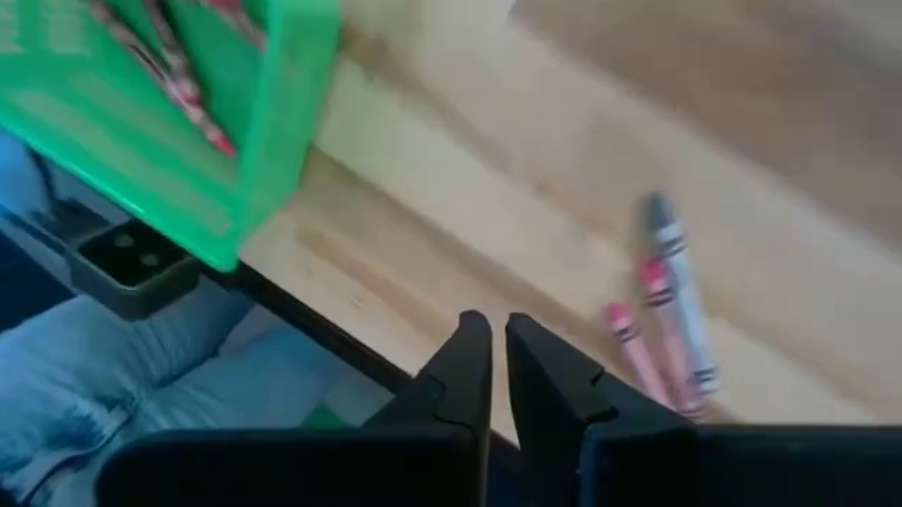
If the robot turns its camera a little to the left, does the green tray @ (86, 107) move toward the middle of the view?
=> yes
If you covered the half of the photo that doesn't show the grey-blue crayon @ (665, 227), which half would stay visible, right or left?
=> right
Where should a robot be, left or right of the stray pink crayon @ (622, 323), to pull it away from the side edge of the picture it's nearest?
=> left
